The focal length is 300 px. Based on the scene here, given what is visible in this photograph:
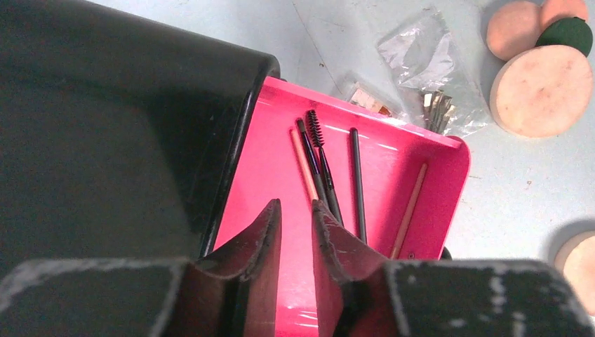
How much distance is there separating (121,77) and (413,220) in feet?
0.67

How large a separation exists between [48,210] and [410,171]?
22.1 centimetres

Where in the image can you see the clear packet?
[428, 63]

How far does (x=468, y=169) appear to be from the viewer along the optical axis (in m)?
0.18

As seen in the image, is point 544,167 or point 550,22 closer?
point 550,22

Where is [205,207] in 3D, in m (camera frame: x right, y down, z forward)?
(-0.047, 0.019, 0.150)

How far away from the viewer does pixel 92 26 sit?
0.495 feet

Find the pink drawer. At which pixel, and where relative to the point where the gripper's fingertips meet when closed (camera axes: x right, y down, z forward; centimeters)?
[393,175], offset (6.9, -1.3, 6.7)

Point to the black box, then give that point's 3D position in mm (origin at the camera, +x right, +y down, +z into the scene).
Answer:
(106, 140), at (-98, -15, 152)

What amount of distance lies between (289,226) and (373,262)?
0.14m

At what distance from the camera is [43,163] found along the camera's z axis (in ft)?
0.51

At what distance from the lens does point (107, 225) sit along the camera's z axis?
155 millimetres

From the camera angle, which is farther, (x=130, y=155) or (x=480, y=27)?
(x=480, y=27)

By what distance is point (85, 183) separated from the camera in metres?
0.15

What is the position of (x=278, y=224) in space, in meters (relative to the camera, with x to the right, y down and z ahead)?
(-0.009, 0.024, 0.134)

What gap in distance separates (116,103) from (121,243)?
7.2 centimetres

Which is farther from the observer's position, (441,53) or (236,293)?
(441,53)

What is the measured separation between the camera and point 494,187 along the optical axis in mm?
318

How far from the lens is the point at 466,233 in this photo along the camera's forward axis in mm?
324

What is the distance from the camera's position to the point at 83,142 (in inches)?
6.01
